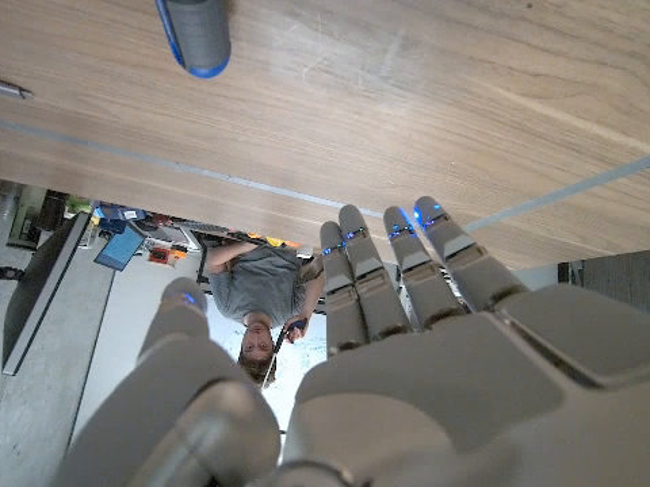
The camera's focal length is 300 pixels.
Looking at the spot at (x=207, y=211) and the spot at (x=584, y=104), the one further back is the spot at (x=207, y=211).
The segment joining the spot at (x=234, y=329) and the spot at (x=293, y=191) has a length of 157.7 cm.
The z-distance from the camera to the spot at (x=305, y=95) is 23.6 cm.
